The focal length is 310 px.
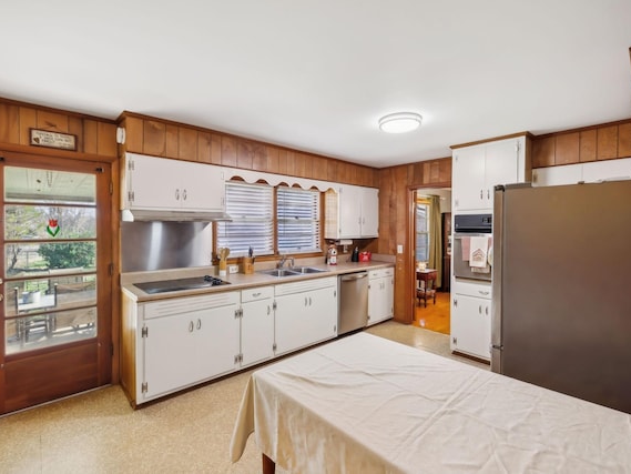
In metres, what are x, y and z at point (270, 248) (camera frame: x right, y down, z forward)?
(-0.63, 0.15, 4.13)

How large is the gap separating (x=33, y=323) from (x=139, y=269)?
908 mm

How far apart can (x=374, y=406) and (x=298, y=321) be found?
2.45 meters

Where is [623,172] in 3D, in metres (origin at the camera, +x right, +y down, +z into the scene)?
(2.90, -0.61, 3.08)

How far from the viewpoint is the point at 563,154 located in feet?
11.0

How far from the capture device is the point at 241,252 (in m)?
3.82

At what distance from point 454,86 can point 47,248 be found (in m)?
3.54

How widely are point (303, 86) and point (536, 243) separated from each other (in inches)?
70.8

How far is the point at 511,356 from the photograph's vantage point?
191 centimetres

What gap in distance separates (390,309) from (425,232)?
277 cm

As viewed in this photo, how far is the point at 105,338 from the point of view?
2856 mm

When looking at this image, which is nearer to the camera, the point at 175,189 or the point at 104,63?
the point at 104,63

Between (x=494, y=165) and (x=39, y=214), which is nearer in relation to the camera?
(x=39, y=214)

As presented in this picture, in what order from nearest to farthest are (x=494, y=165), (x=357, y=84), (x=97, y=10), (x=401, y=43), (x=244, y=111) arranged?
(x=97, y=10)
(x=401, y=43)
(x=357, y=84)
(x=244, y=111)
(x=494, y=165)

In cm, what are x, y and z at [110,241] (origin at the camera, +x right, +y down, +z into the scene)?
(-197, 4, 286)

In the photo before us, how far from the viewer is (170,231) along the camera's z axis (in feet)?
10.4

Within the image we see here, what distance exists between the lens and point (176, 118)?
112 inches

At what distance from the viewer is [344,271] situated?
4.17 m

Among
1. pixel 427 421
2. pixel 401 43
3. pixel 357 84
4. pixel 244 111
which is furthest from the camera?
pixel 244 111

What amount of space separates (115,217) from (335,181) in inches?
113

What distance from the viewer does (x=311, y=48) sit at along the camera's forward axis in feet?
5.80

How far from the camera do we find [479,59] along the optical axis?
1.91 m

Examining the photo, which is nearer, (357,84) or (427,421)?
(427,421)
